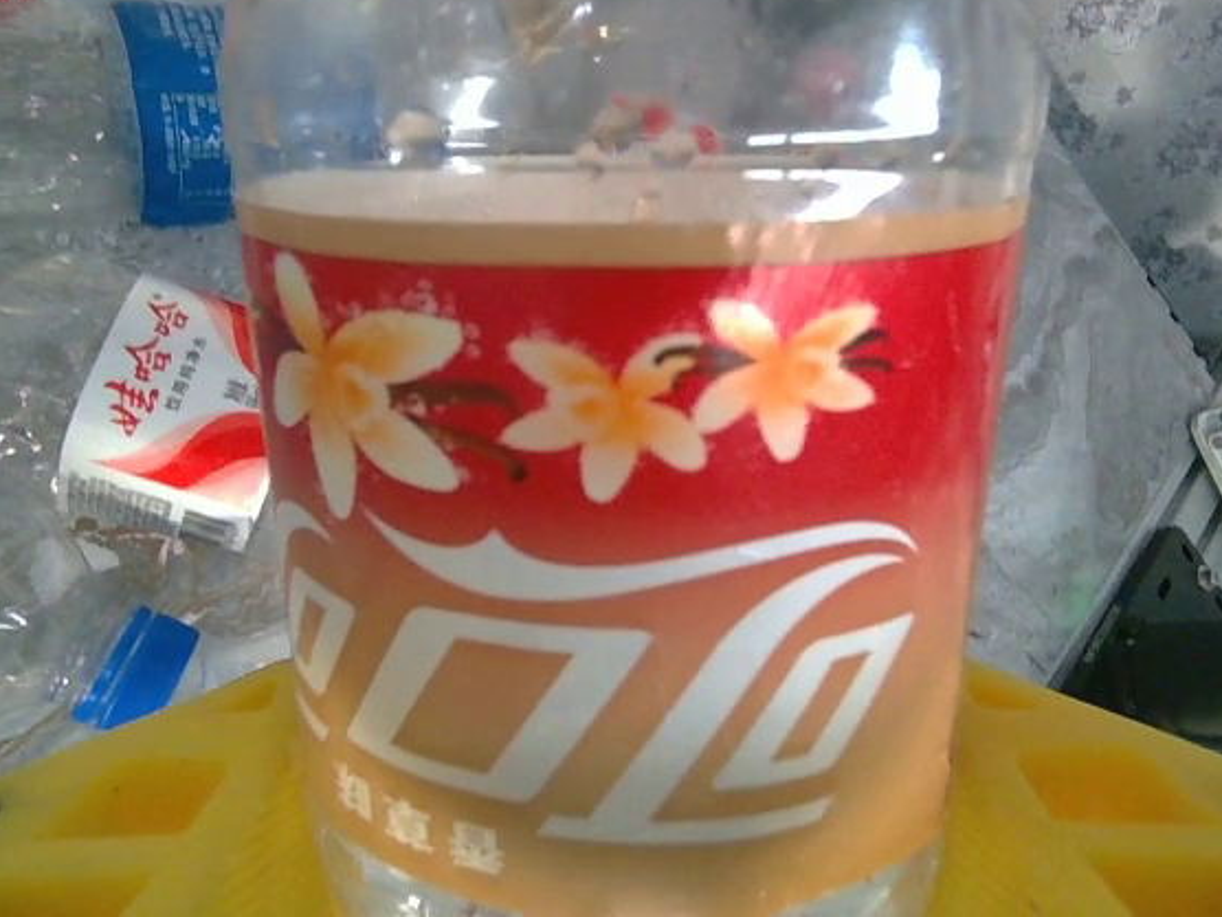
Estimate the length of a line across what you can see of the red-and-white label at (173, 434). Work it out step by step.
Actual size ~ 6.4 cm
Edge pixels: (150, 528), (208, 295)
Apparent size = sqrt((208 - 150)**2 + (528 - 295)**2) = 240 px
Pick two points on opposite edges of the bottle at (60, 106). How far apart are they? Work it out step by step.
Actual size ~ 6.4 cm
Edge pixels: (60, 3), (60, 223)
Apparent size = 223 - 3 = 220 px
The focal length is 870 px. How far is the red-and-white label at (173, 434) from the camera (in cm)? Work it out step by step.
Depth = focal length * actual size / apparent size = 870 * 6.4 / 240 = 23.2 cm
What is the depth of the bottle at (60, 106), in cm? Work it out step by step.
Depth = focal length * actual size / apparent size = 870 * 6.4 / 220 = 25.3 cm
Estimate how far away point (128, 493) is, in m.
0.22
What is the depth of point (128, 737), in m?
0.07
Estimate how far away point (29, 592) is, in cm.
24.0
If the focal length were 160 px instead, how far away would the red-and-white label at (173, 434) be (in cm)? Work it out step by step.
Depth = focal length * actual size / apparent size = 160 * 6.4 / 240 = 4.3 cm
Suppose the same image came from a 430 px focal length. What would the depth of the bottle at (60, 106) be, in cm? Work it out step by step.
Depth = focal length * actual size / apparent size = 430 * 6.4 / 220 = 12.5 cm
